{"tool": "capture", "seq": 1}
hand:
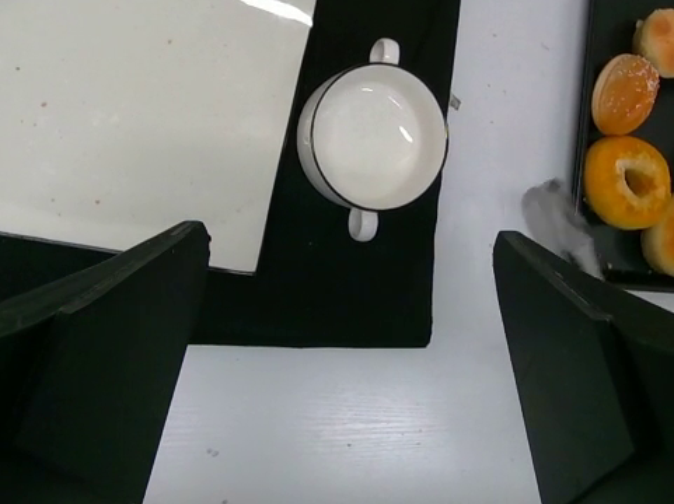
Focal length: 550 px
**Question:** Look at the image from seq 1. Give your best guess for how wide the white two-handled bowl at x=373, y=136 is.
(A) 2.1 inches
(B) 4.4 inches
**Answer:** B

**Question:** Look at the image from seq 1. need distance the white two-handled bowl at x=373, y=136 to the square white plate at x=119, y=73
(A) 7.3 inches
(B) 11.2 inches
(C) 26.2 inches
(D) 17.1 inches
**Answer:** A

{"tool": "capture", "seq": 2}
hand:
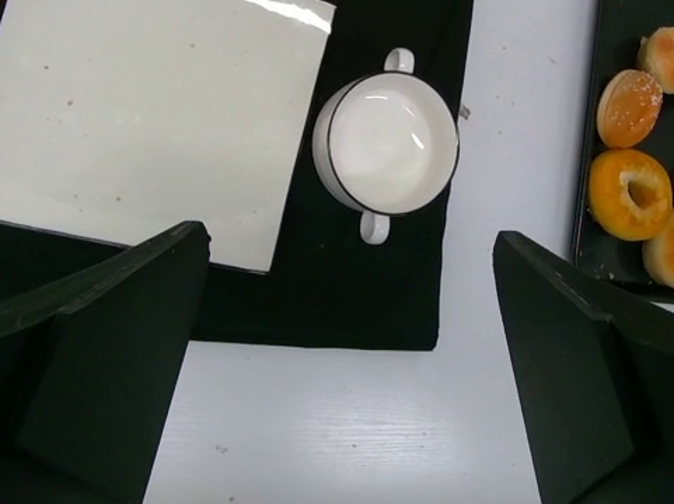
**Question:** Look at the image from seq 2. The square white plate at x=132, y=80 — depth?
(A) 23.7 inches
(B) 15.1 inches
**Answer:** B

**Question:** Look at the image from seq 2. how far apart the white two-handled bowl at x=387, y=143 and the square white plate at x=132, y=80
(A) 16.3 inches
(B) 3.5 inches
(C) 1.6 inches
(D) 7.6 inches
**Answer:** D

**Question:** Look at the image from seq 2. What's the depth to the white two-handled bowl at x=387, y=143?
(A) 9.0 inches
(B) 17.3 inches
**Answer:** B

